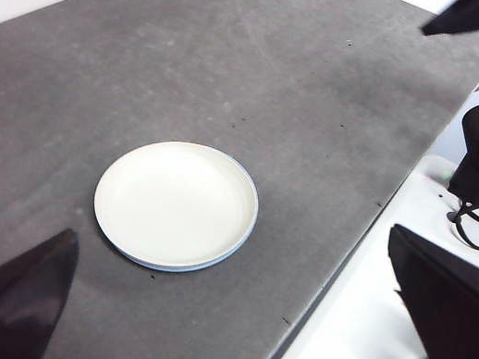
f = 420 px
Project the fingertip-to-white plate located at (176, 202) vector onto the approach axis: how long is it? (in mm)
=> Approx. 387 millimetres.
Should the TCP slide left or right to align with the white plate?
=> Left, judging by the image.
